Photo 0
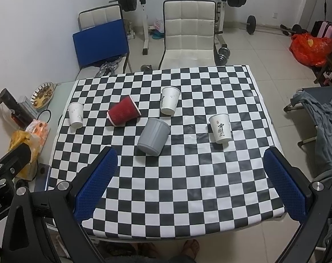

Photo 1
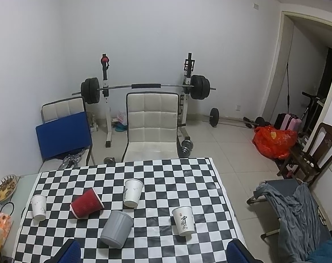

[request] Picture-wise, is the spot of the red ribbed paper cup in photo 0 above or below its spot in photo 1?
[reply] above
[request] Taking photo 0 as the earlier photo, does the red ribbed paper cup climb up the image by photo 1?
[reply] no
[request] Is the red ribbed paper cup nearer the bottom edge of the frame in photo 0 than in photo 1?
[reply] no
